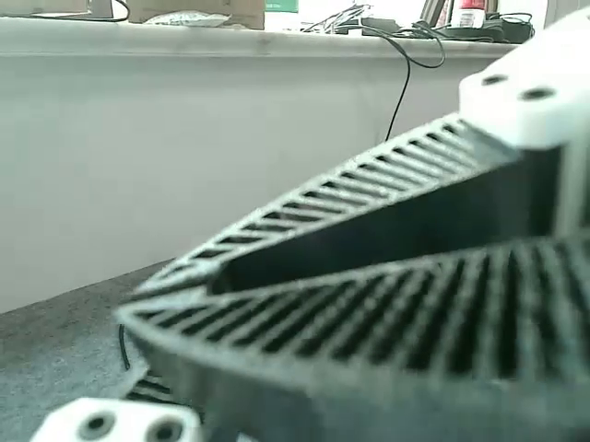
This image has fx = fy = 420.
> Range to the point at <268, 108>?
20.7 inches
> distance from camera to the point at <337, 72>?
22.8 inches
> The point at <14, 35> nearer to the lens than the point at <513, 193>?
no
